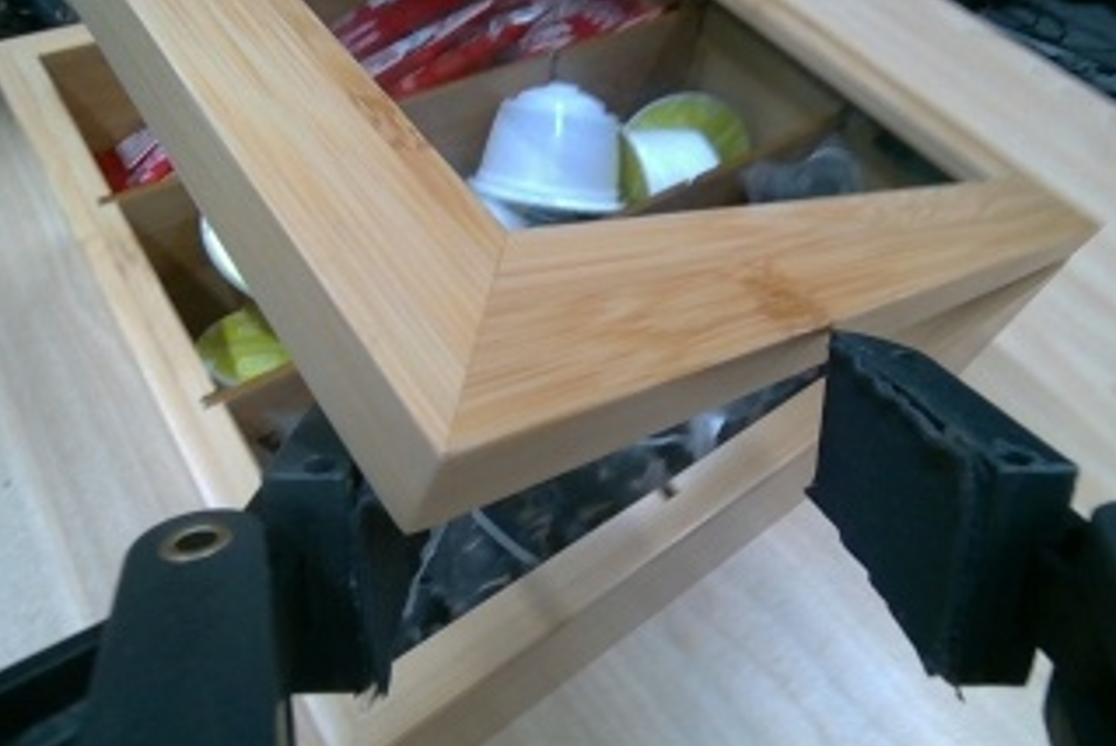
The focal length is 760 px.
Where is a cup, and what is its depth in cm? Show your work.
Position in the image: (551, 162)
Opposite edges: (492, 139), (617, 152)
Size in pixels = √((617 − 492)² + (152 − 139)²) = 126 px
Real size ≈ 3.9 cm
Depth = focal length × real size / size in pixels = 760 × 3.9 / 126 = 23.5 cm
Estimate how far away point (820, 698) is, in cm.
21.0
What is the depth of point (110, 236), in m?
0.183
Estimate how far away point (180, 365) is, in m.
0.164
